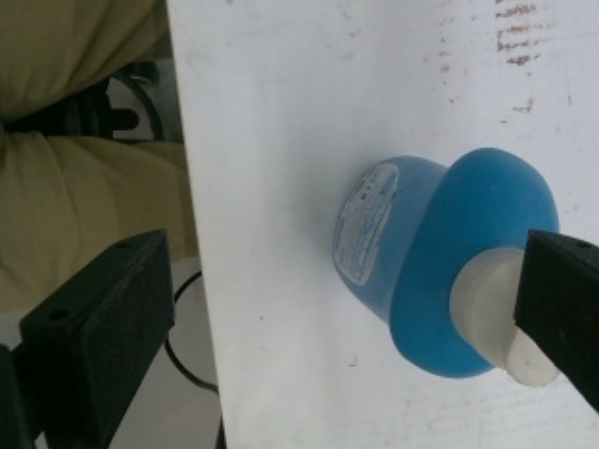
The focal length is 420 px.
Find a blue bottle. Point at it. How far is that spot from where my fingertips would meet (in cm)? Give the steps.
Where the fingertips would meet: pixel (337, 250), depth ≈ 11.2 cm
Blue bottle: pixel (429, 213), depth ≈ 14.2 cm
Ahead = object depth - fingertip depth = 14.2 - 11.2 = 3.0 cm
Right of the fingertips ≈ 3.4 cm
Down from the fingertips ≈ -1.1 cm
Straight-line distance = sqrt(ahead^2 + right^2 + down^2) = sqrt(3.0^2 + 3.4^2 + (-1.1)^2) = 4.7 cm
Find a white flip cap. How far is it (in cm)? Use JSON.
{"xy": [486, 281], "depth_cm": 11.3}
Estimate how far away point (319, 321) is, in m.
0.308
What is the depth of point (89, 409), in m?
0.064
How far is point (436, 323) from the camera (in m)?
0.133
